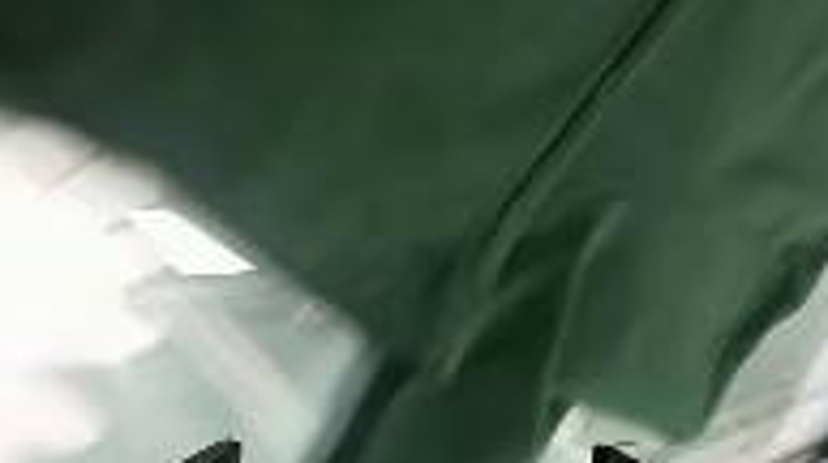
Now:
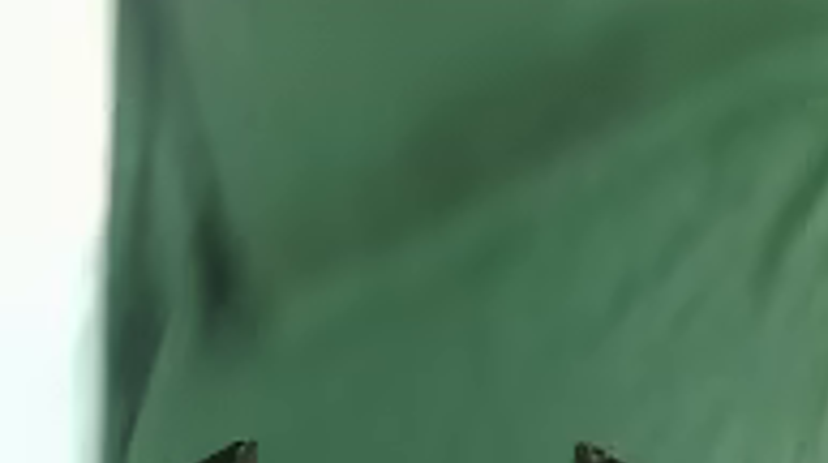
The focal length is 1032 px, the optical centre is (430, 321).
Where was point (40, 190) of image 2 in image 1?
out of view
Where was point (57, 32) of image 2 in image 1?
out of view
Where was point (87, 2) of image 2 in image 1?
out of view
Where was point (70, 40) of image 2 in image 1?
out of view
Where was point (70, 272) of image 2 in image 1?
out of view
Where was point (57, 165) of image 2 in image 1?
out of view
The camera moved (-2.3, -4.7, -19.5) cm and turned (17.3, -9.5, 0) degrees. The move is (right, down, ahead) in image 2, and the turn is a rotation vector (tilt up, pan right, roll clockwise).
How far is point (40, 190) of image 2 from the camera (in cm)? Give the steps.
In image 1: out of view, so can't triangulate
Depth ~ 25.6 cm
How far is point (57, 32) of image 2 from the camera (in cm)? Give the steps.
In image 1: out of view, so can't triangulate
Depth ~ 24.3 cm
